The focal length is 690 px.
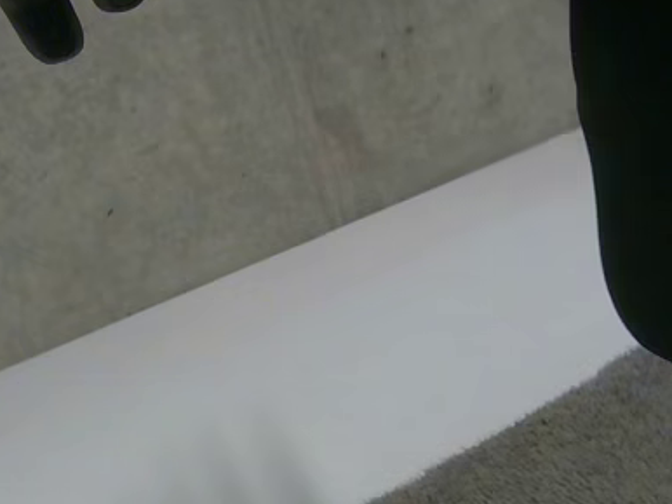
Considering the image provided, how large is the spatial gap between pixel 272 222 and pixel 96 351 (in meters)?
0.208

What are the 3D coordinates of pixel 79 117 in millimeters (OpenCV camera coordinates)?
(-232, -121, 608)

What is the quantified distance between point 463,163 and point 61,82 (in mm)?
419

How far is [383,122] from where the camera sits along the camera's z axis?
0.713 metres

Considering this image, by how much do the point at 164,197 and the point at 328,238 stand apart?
16.6cm

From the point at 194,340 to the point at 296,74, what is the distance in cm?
28.2

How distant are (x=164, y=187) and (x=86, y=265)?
103 millimetres

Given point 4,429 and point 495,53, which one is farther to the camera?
point 495,53

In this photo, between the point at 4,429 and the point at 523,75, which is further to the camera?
the point at 523,75

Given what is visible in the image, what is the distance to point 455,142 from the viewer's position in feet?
2.450

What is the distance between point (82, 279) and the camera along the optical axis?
2.093 feet

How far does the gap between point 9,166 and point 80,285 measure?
0.125 metres

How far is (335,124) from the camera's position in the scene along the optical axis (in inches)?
27.33

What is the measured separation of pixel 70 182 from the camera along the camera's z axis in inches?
24.28

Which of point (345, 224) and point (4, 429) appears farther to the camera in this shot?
point (345, 224)

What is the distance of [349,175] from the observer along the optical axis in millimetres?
710

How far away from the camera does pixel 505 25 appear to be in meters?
0.740

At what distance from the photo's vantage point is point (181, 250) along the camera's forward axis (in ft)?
2.181

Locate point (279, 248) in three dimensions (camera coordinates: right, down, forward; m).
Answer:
(-0.058, -0.004, 0.699)

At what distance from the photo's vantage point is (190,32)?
62.7cm

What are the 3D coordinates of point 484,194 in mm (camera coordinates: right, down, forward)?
(148, -58, 681)
